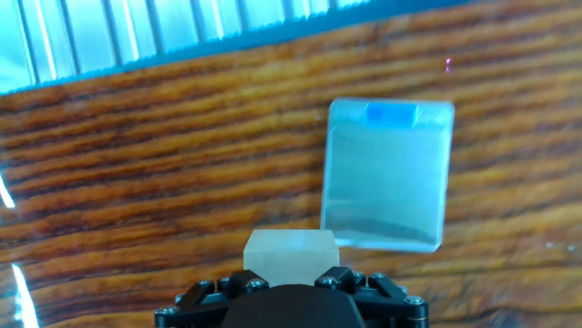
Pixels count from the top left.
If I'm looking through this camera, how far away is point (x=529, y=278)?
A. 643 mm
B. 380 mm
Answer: B
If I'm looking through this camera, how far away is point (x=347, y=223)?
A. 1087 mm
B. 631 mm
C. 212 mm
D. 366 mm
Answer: D
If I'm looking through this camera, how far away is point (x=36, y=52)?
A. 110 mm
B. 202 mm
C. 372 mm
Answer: C
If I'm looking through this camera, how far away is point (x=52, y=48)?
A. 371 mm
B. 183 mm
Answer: A
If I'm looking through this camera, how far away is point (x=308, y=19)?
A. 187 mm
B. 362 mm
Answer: B
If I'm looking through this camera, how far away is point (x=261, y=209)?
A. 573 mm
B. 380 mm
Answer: B
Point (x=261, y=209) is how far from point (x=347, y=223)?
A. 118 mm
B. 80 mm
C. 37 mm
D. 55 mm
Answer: B
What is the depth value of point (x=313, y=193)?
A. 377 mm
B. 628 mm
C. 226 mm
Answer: A
